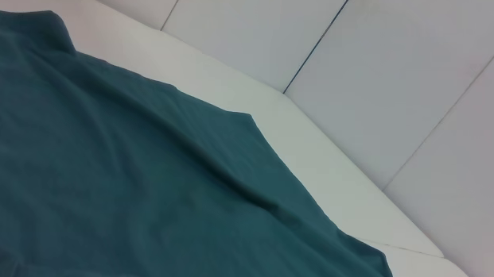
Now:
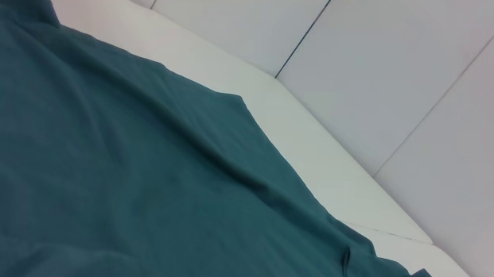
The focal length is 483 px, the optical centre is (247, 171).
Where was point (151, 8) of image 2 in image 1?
[161, 29]
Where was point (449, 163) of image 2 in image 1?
[458, 176]
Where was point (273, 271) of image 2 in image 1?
out of view
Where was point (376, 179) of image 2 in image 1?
[386, 193]
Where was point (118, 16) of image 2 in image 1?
[130, 39]
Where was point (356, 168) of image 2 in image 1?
[366, 182]
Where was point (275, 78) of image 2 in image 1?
[283, 93]
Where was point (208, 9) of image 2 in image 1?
[217, 28]
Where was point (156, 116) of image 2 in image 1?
[169, 138]
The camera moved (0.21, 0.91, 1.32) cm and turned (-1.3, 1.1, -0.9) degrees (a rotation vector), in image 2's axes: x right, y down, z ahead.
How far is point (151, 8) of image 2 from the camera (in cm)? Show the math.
Match in image 1: (161, 29)
Lens distortion: small
Without the rotation = (161, 29) rotated by (1.3, -1.1, 0.9) degrees = (153, 15)
Shift in y = 15 − 8 = 7 px, too small to triangulate
Estimated depth ≈ 94.7 cm
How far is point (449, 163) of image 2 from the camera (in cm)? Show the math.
Match in image 1: (458, 176)
Lens distortion: small
Without the rotation = (458, 176) rotated by (1.3, -1.1, 0.9) degrees = (447, 168)
Shift in y = 168 − 163 = 5 px, too small to triangulate
Estimated depth ≈ 90.4 cm
